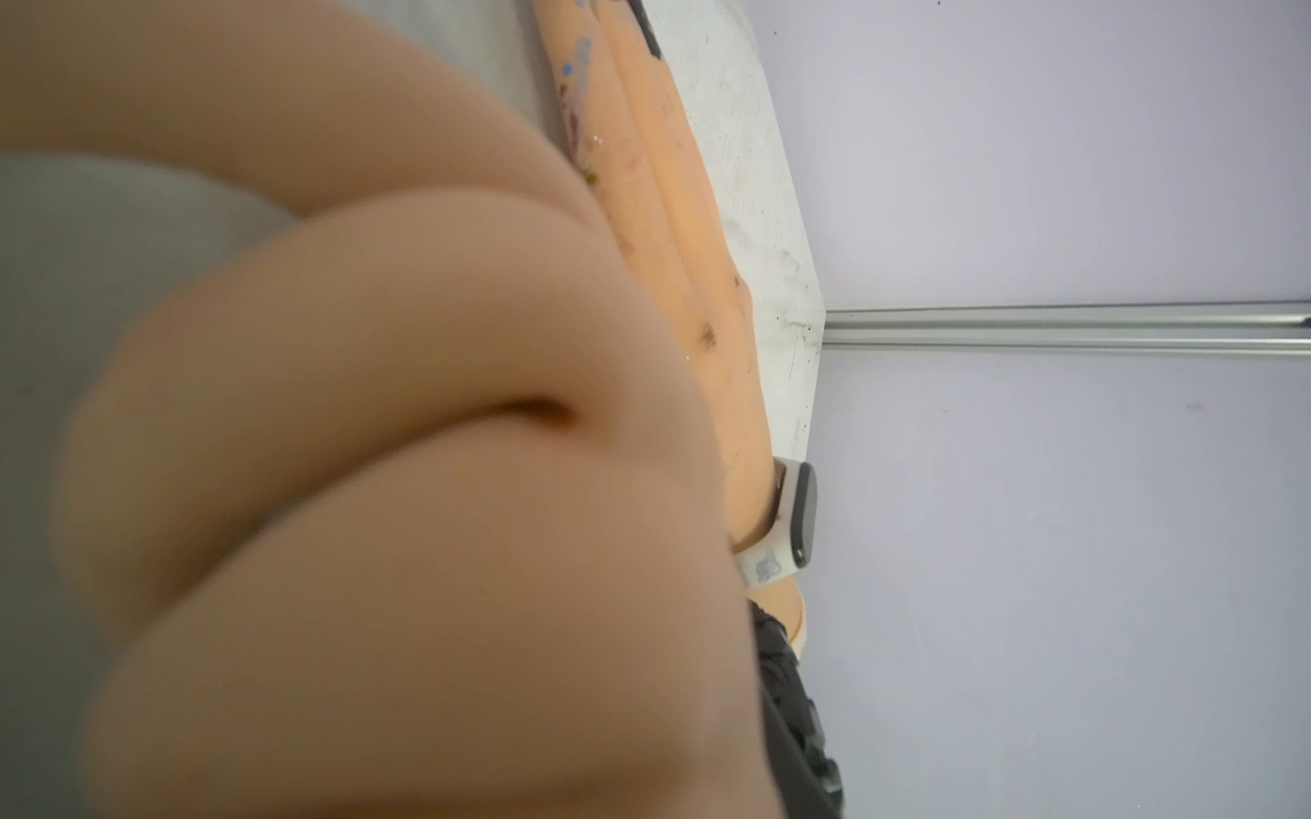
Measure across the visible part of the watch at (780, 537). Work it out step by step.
True span ≈ 4.7 cm
Opposite edges: (761, 585), (810, 465)
Span in the image = sqrt((810 - 761)^2 + (585 - 465)^2) = 130 px
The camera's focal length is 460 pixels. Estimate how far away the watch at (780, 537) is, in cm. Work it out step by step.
Distance from the camera = focal length * true span / span in the image = 460 * 4.7 / 130 = 16.6 cm
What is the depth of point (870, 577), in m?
0.441
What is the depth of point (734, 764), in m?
0.055
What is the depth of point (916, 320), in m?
0.473
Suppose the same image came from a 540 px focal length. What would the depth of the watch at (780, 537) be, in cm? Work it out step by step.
Distance from the camera = focal length * true span / span in the image = 540 * 4.7 / 130 = 19.5 cm
